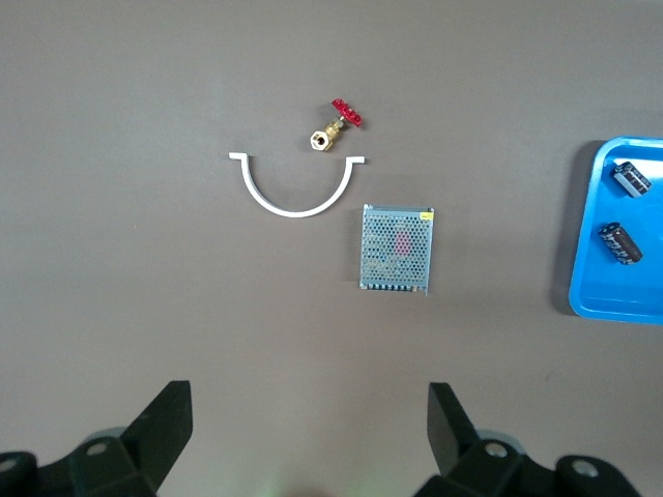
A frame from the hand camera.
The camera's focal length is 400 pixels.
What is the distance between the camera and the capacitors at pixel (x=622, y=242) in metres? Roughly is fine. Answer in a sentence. The camera sees the capacitors at pixel (x=622, y=242) at a depth of 0.58 meters.
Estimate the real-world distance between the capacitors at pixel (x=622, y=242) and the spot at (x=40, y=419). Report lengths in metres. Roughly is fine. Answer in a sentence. Taking depth into account, the capacitors at pixel (x=622, y=242) and the spot at (x=40, y=419) are 0.99 meters apart.
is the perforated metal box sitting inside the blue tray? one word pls No
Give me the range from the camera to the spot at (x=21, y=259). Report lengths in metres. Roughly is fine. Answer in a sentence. The spot at (x=21, y=259) has a depth from the camera of 0.65 meters.
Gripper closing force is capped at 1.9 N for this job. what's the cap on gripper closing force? The gripper closing force is capped at 1.9 N.
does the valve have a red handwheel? Yes, it's red.
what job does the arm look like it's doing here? It looks like it's picking and sorting parts on a grey surface, with some in a blue tray.
